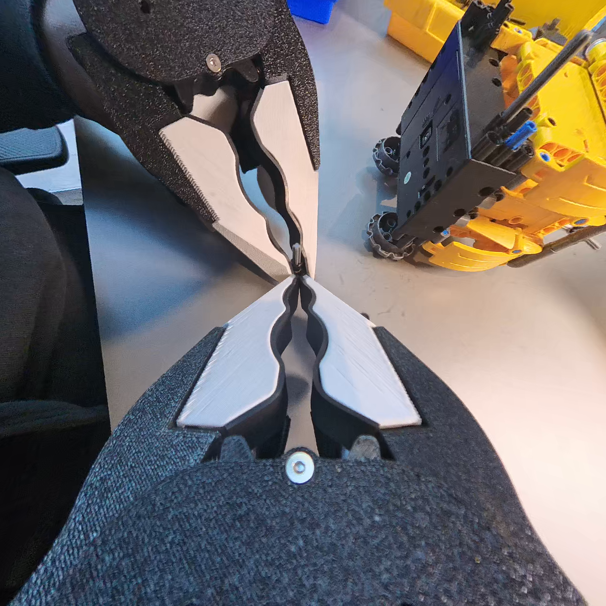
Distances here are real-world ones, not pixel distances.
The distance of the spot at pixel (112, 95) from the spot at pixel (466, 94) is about 6.1 inches.
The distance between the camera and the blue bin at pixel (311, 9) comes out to 12.0 inches.
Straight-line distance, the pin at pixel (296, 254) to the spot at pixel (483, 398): 6.1 inches.
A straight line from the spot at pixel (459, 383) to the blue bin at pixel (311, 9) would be 17.2 inches long.
